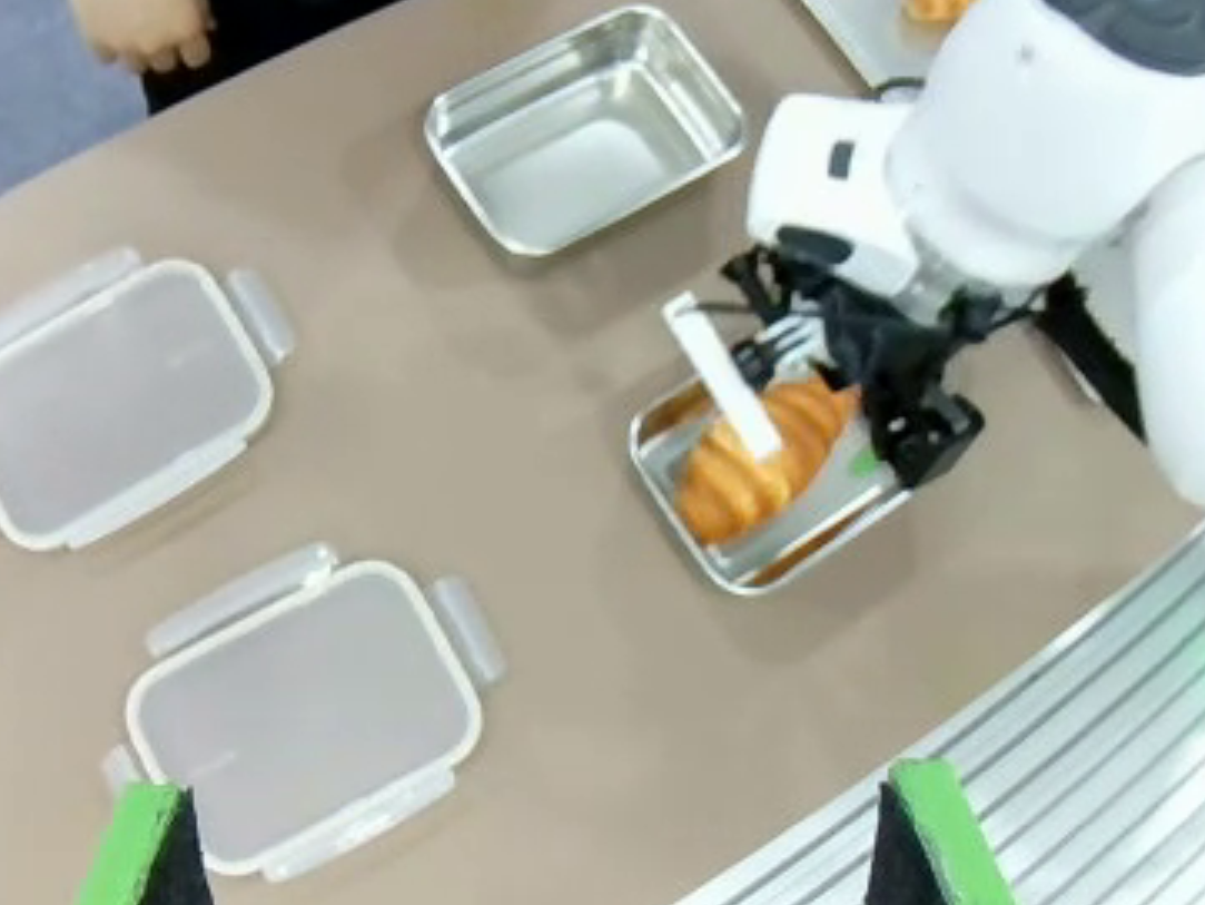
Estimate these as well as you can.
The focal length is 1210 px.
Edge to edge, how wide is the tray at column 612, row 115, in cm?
12.4 cm
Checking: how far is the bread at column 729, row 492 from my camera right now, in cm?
69.2 cm
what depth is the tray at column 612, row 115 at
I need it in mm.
794 mm
